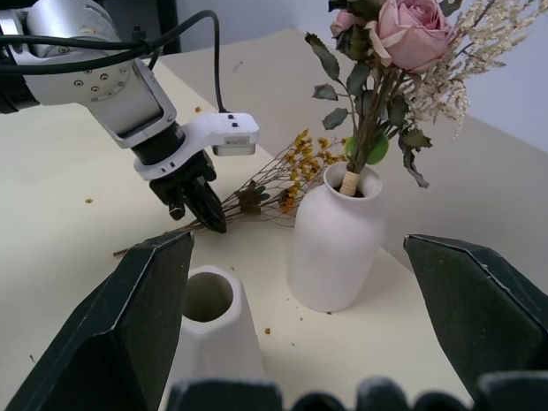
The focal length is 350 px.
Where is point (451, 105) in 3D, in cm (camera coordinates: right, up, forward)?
(11.7, 6.6, 23.0)

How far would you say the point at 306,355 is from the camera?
1.053 feet

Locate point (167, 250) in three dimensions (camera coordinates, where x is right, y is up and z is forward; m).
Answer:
(-0.025, -0.011, 0.083)

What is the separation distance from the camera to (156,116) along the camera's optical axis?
11.79 inches

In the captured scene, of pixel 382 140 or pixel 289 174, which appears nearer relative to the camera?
pixel 382 140

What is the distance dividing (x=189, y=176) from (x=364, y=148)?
170mm

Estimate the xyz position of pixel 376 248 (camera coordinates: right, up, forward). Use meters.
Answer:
(0.091, -0.039, 0.312)

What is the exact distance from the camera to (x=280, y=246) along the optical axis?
411 millimetres

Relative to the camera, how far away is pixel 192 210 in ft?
1.252

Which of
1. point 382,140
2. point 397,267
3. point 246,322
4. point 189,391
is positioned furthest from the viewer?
point 397,267

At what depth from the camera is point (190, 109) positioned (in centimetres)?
61.4

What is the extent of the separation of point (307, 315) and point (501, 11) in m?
0.286

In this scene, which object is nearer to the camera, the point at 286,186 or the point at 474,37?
the point at 474,37

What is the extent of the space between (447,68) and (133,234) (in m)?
0.349

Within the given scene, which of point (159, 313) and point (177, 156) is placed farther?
point (177, 156)

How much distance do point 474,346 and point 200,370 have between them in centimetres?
16.7

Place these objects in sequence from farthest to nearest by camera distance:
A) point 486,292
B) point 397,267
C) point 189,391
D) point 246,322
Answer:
point 397,267, point 246,322, point 486,292, point 189,391

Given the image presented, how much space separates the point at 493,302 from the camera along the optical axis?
68 millimetres

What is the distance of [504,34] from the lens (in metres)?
0.205

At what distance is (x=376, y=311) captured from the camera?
0.363 metres

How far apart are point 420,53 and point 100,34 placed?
0.213 metres

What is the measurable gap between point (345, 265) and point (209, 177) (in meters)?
0.164

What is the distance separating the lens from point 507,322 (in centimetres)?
6.4
